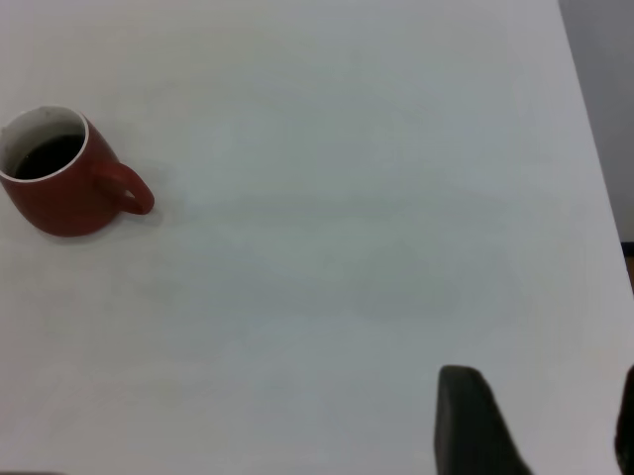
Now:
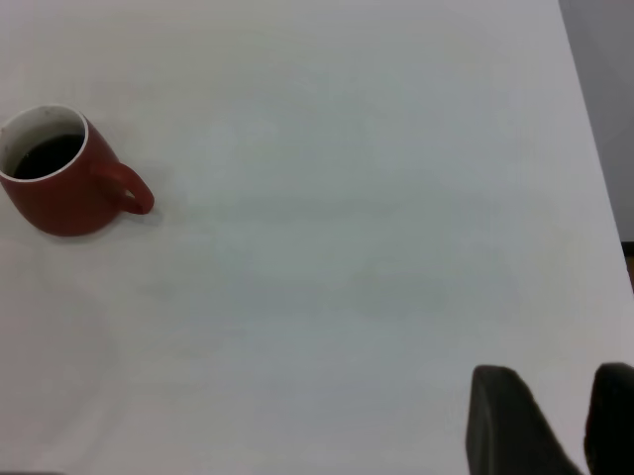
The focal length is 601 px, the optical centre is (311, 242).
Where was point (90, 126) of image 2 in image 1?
[91, 126]
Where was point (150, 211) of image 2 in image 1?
[150, 211]
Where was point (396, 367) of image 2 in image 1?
[396, 367]
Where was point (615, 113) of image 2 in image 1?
[615, 114]
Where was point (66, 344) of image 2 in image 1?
[67, 344]
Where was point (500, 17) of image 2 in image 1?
[500, 18]
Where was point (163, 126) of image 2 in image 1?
[164, 126]
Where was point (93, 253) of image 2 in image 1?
[93, 253]
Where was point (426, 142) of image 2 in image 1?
[426, 142]
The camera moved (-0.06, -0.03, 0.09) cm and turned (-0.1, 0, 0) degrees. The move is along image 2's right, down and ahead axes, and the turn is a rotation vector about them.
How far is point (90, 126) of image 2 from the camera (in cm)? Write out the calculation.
Match in image 1: (91, 126)
Lens distortion: small
With the camera's turn undone = (91, 126) rotated by (0.1, 0, 0) degrees = (91, 125)
Parallax in x = 91 - 90 = 1 px, too small to triangulate
Depth by eye ≈ 51.2 cm
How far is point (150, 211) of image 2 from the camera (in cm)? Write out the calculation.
Match in image 1: (150, 211)
Lens distortion: small
With the camera's turn undone = (150, 211) rotated by (0.1, 0, 0) degrees = (150, 210)
Parallax in y = 210 - 211 = -1 px, too small to triangulate
Depth by eye ≈ 56.5 cm
